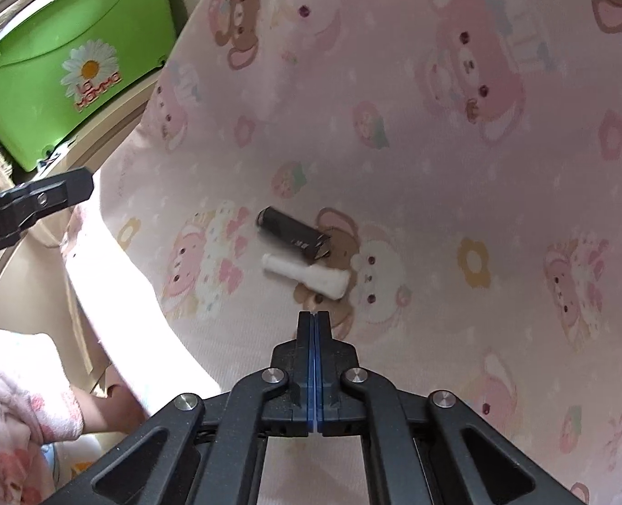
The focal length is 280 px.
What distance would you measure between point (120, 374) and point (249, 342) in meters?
0.10

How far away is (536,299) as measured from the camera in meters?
0.14

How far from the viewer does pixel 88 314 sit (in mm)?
168

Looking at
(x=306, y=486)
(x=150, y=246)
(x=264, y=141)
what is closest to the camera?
(x=306, y=486)

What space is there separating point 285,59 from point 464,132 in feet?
0.40

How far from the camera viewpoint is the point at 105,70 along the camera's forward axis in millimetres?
315

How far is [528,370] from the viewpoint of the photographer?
0.381 ft

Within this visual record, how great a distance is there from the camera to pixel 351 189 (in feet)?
0.64

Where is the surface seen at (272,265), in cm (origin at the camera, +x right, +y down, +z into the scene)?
(-2.4, 0.8, 17.2)

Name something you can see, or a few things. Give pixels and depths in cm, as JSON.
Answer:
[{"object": "black tube", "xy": [293, 234], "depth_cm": 17.1}, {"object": "printed sheet", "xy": [450, 168], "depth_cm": 14.9}]

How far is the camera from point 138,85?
1.275 feet

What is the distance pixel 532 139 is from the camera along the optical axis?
104mm

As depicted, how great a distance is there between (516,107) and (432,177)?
0.07 m

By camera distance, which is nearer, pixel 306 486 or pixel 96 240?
pixel 306 486

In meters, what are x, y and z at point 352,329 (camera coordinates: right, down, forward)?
(0.023, 0.042, 0.147)

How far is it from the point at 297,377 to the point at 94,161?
50.0 centimetres

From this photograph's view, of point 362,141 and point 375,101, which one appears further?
point 362,141

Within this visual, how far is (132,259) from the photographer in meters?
0.19
